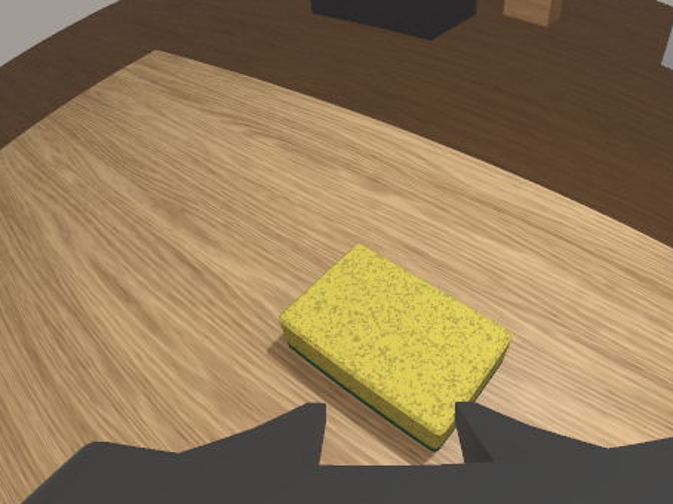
Input: Approach-axis distance from fingertips to the sponge at (396, 343), please.
Output: 10 centimeters.
Input: What translation, sideways and vertical only, points the jaws at pixel (575, 295)?
Output: 13 centimeters right and 0 centimeters up.
Input: In which lateral direction, left or right, does pixel (273, 272) sit relative to the gripper?
Output: Left.
Input: How much more forward travel do the fingers need to be level with pixel (575, 295)?
Output: 16 centimeters.
Input: In the direction the gripper is pointing, how far off is pixel (273, 272)?
Output: 18 centimeters.
